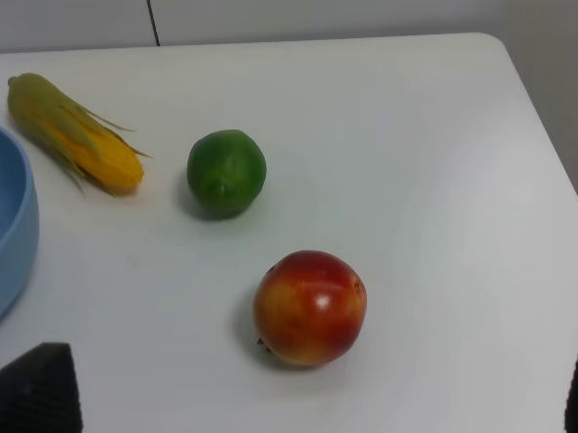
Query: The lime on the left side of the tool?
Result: Yes
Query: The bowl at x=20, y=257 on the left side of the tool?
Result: Yes
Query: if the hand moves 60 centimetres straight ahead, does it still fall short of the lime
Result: No
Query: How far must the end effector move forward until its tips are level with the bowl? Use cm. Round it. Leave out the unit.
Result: 28
